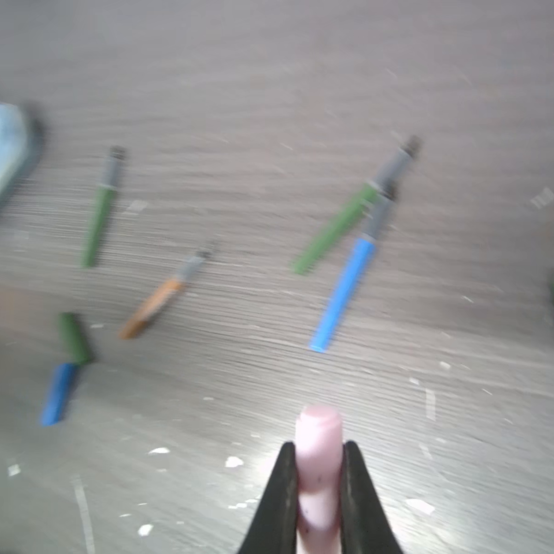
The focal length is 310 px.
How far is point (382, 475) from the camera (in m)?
0.202
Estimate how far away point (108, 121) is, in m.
0.349
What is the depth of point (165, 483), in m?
0.263
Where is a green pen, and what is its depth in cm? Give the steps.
Location: (109, 183)
Opposite edges: (84, 267), (119, 147)
Apparent span = √((119 − 84)² + (267 − 147)²) = 125 px
Actual span ≈ 12.6 cm
Depth = focal length × actual span ÷ apparent span = 310 × 12.6 ÷ 125 = 31.2 cm
